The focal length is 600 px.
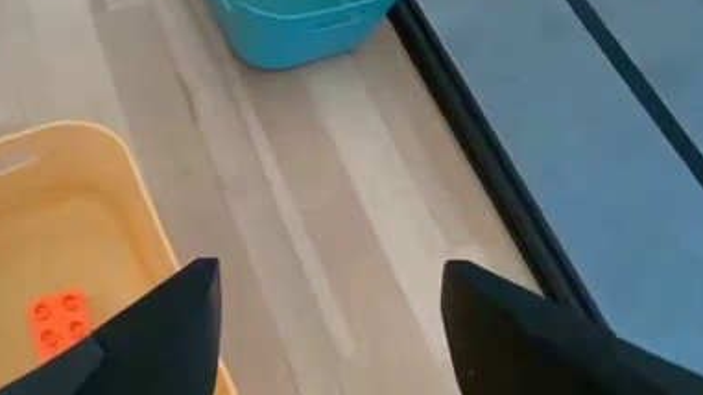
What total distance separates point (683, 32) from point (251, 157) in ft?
6.674

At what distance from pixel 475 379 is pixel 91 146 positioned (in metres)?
0.305

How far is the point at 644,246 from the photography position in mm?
1631

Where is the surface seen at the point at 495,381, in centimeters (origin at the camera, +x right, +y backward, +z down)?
(2.1, -8.9, 2.7)

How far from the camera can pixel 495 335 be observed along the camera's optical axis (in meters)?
0.088

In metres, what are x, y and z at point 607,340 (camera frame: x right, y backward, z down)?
(0.032, -0.079, 0.018)

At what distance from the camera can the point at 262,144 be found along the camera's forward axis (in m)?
0.446

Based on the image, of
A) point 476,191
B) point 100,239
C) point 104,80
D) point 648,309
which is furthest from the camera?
point 648,309

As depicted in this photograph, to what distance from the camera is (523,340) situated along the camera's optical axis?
0.081m

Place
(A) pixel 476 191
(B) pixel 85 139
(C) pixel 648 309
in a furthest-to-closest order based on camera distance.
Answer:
(C) pixel 648 309 → (A) pixel 476 191 → (B) pixel 85 139

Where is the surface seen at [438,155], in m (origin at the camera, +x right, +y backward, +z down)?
(0.067, -0.484, -0.033)

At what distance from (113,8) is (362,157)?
237mm

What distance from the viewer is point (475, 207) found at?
1.547 feet

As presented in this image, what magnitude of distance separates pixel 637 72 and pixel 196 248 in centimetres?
183.2

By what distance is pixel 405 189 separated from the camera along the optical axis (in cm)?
46.2

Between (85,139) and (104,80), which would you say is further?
(104,80)

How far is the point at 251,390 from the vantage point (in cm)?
36.8

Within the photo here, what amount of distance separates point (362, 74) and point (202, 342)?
43.3cm

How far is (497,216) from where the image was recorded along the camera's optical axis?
1.554 ft

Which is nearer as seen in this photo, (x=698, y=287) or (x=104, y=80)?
(x=104, y=80)

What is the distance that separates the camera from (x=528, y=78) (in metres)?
1.760

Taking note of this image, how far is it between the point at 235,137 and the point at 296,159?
0.160 feet
